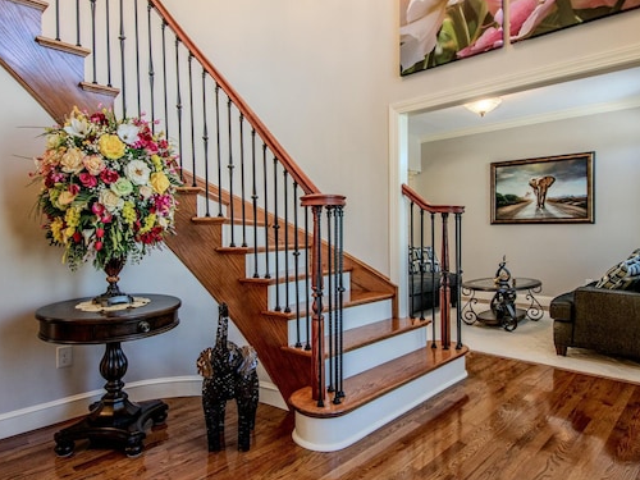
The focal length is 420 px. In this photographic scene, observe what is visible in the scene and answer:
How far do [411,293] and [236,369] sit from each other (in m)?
1.75

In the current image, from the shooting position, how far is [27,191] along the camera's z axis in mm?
2185

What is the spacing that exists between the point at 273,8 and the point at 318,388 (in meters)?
3.07

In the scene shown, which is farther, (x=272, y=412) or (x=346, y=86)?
(x=346, y=86)

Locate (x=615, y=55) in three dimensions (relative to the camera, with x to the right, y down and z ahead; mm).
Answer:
(1581, -991, 2332)

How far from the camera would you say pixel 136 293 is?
8.29ft

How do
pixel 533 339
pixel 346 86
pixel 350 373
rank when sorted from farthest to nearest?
pixel 533 339
pixel 346 86
pixel 350 373

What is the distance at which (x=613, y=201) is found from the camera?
5296mm

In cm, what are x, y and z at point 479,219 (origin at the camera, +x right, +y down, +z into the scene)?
(237, -31, 643)

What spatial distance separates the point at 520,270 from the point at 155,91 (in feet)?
17.0

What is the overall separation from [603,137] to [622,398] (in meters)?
3.82

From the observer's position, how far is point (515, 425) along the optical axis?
2351mm

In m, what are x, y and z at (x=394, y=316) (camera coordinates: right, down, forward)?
(0.55, 0.57, 3.19)

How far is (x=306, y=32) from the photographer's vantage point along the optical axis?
3.48 meters

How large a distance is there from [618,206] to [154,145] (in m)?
5.47

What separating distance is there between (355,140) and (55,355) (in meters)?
2.51

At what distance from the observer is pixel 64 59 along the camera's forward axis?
2277 millimetres

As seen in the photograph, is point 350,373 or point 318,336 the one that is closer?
point 318,336

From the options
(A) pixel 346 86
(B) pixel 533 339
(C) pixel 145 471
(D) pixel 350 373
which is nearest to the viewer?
(C) pixel 145 471

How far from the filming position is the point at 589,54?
2407 mm

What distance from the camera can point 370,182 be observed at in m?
3.33

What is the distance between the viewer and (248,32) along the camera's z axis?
11.8 ft

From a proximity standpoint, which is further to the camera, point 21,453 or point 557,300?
point 557,300
